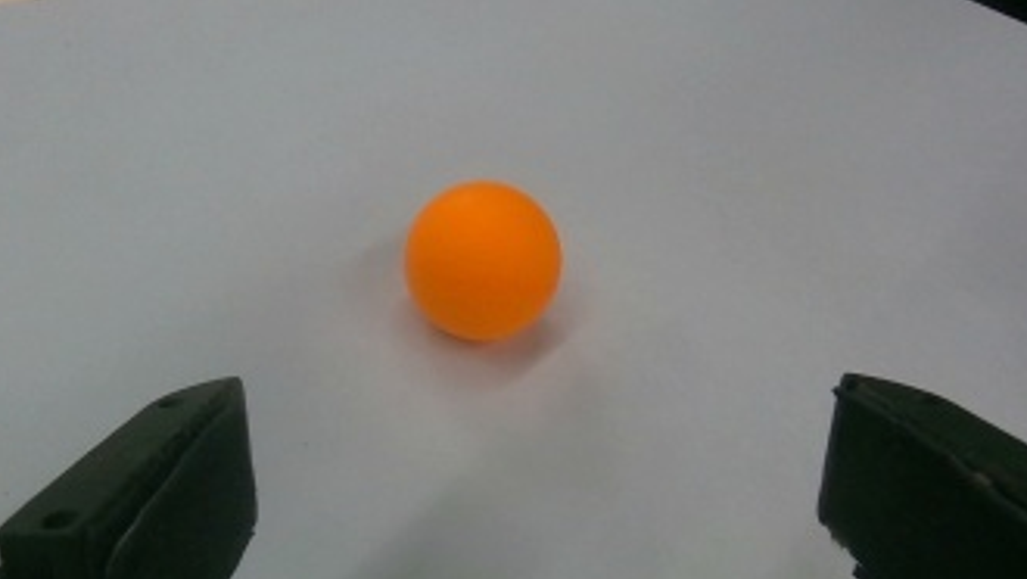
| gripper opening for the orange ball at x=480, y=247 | 3.7 cm. |
